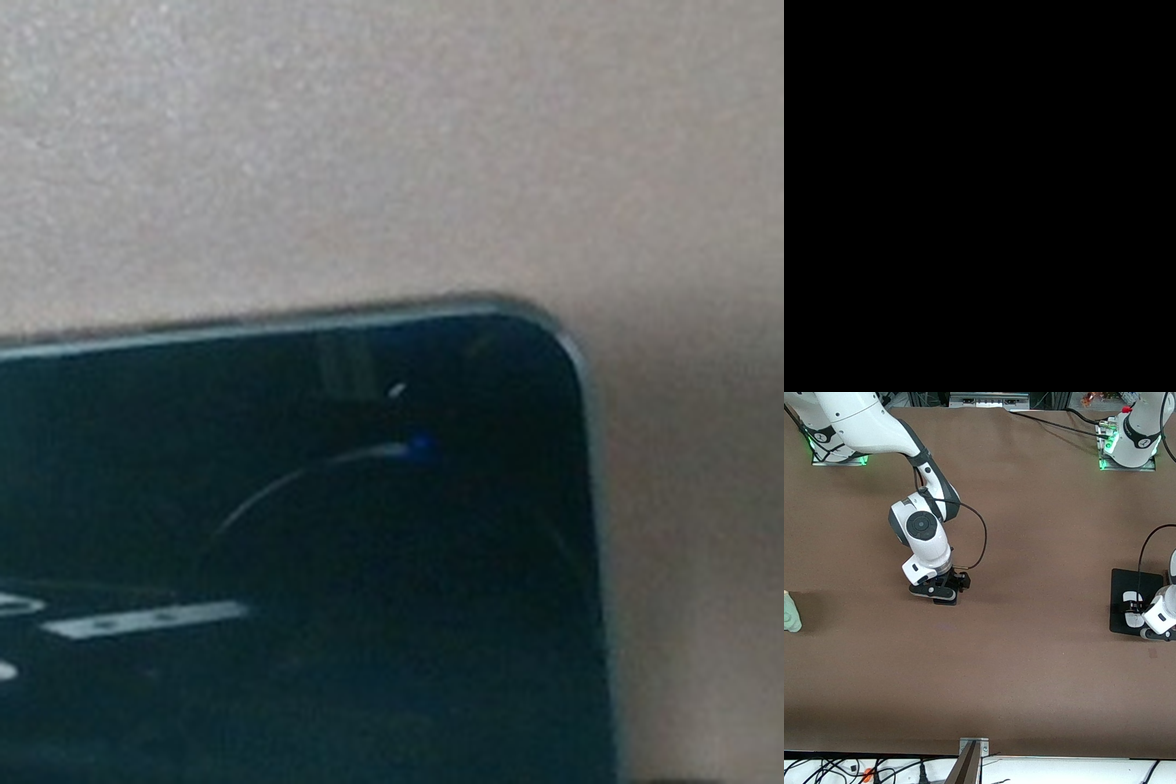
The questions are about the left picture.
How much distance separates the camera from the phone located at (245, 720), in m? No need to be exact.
About 0.14 metres.
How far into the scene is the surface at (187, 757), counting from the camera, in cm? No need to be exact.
About 14 centimetres.
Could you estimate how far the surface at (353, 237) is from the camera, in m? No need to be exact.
About 0.14 metres.
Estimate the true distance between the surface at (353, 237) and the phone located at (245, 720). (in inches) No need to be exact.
About 2 inches.
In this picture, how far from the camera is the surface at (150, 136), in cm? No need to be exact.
About 14 centimetres.
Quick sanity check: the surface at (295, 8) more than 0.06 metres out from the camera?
Yes.
